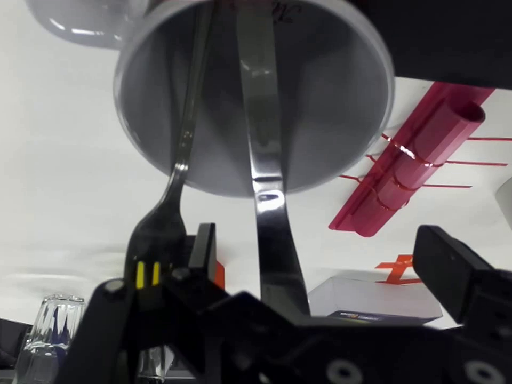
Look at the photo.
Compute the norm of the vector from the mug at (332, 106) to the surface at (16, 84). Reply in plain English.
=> That's roughly 0.199 m.
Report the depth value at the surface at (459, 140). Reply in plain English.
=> It's about 0.247 m away.
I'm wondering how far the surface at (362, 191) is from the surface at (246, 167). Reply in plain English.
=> Somewhere around 0.209 m.
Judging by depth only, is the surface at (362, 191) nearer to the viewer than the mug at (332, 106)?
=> No
